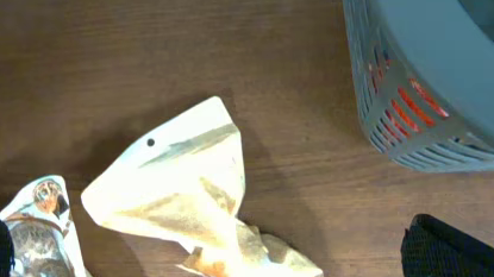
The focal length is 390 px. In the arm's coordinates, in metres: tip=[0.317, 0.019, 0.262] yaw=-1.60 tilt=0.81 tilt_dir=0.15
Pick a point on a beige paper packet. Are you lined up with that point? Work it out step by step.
Beige paper packet: pixel (164, 195)
Spot straight below the gripper: (269, 238)
Error right in the image ≈ -0.088 m
Error up in the image ≈ 0.034 m
Image right, in the arm's axes = (cos(yaw), sin(yaw)) = (cos(-1.60), sin(-1.60)) = (-0.029, -1.000)
Image up, in the arm's axes = (-sin(yaw), cos(yaw)) = (1.000, -0.029)
Move = error right × image right + error up × image up = -0.088 × (-0.029, -1.000) + 0.034 × (1.000, -0.029) = (0.037, 0.087) m
Target = tip + move = (0.317, 0.019) + (0.037, 0.087) = (0.354, 0.106) m
Length of the move = √(0.037² + 0.087²) = 0.095 m
Lined up (within 0.02 m)? 0.095 ≥ 0.02, so no
